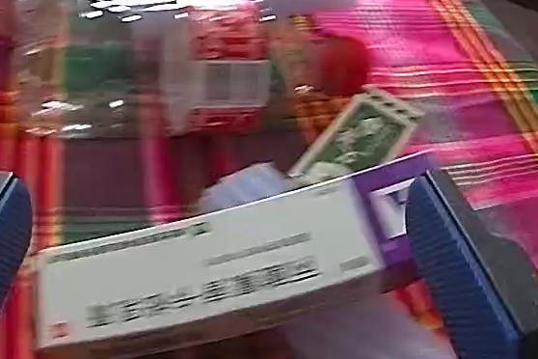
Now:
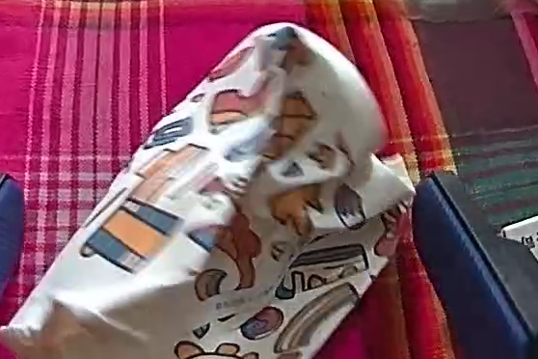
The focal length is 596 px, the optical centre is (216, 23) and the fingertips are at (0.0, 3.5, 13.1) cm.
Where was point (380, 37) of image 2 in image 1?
[37, 149]
